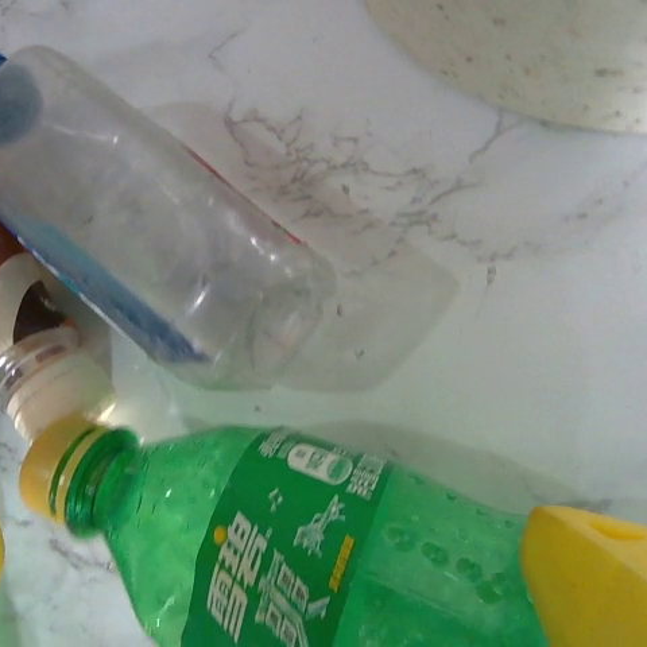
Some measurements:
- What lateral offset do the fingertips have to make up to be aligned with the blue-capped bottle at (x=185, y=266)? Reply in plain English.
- That's 0.8 in to the left.
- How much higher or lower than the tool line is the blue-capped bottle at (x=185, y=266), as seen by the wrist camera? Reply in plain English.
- 1.2 in up.
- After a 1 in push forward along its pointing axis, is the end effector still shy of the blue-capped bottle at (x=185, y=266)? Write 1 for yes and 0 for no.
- 1
